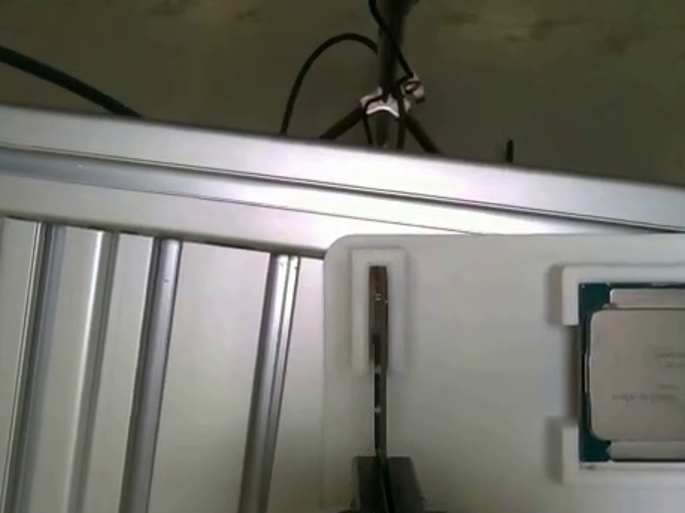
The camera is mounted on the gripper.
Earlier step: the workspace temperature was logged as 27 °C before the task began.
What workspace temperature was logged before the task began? The logged workspace temperature was 27 °C.
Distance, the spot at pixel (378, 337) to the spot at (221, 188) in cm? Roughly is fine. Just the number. 7
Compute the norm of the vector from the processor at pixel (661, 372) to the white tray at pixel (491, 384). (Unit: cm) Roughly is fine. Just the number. 5
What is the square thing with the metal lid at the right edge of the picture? It is a computer processor.
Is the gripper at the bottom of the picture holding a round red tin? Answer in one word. No
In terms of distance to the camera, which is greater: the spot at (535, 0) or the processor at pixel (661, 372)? spot at (535, 0)
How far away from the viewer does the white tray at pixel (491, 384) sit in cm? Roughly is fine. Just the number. 18
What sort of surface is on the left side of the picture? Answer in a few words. A grooved silver metal surface
